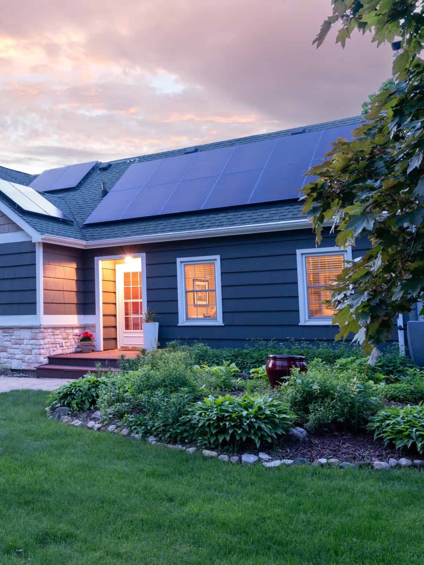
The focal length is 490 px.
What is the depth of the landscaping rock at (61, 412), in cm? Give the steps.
Endpoints: (51, 413), (70, 413)
Actual size ≈ 25.7 cm
Size in the image = 70 - 51 = 19 px
Depth = focal length * actual size / size in the image = 490 * 25.7 / 19 = 662.8 cm
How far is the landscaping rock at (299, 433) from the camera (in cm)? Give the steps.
Endpoints: (287, 433), (307, 433)
Actual size ≈ 20.7 cm
Size in the image = 307 - 287 = 20 px
Depth = focal length * actual size / size in the image = 490 * 20.7 / 20 = 507.1 cm
